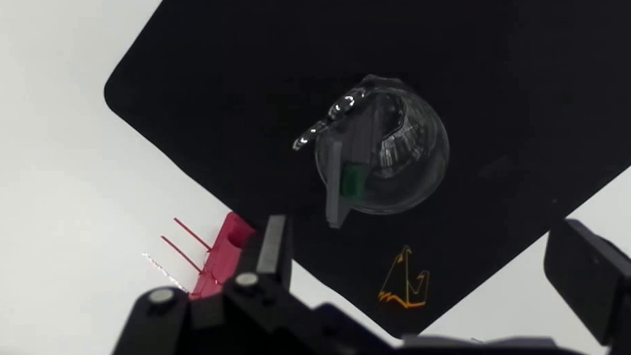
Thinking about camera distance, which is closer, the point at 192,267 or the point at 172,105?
the point at 172,105

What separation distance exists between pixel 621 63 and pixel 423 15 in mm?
156

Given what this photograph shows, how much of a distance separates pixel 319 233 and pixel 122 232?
19.1 centimetres

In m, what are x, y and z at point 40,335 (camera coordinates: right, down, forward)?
(-0.295, 0.170, 0.512)

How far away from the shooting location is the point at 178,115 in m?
0.405

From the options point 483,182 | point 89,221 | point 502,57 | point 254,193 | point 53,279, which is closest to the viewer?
point 502,57

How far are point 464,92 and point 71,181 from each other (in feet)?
1.180

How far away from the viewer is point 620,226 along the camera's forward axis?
0.401 m

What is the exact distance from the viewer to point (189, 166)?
0.421 meters

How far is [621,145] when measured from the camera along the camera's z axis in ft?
1.231

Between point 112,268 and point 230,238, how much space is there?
0.446 feet

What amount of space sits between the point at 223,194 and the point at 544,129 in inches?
10.96

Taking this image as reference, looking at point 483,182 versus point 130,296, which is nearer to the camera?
point 483,182

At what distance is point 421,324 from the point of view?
1.493ft

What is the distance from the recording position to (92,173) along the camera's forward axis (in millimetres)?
435

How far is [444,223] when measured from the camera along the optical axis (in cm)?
41.4

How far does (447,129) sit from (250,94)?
0.544 feet

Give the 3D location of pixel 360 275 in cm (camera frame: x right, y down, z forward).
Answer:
(4.2, 9.2, 44.1)

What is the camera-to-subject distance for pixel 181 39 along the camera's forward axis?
382 millimetres

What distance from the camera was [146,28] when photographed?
15.05 inches

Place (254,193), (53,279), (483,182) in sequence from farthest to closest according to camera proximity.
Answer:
(53,279) → (254,193) → (483,182)

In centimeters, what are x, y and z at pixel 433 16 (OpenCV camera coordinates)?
(9.0, -12.2, 35.5)
